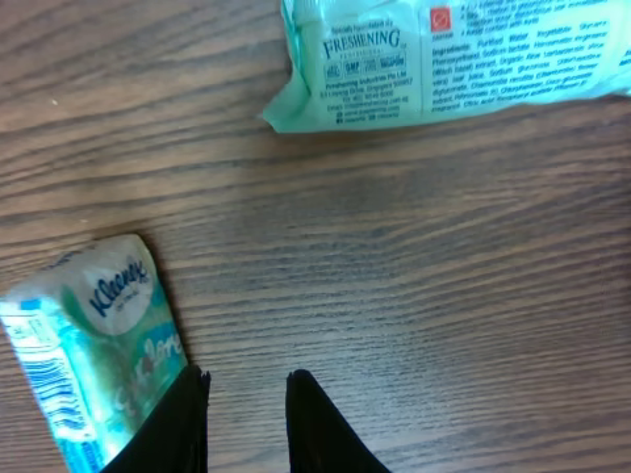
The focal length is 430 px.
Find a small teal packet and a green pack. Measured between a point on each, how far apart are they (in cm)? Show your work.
Small teal packet: pixel (86, 315), depth ≈ 12.0 cm
Green pack: pixel (404, 63), depth ≈ 10.9 cm
Difference in the image plane ≈ 10.9 cm
Depth difference = 12.0 - 10.9 = 1.1 cm
Distance = √(difference in the image plane² + depth difference²) = √(10.9² + 1.1²) = 11.0 cm
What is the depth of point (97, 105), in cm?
14.8
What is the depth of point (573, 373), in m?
0.158
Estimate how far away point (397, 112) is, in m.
0.115
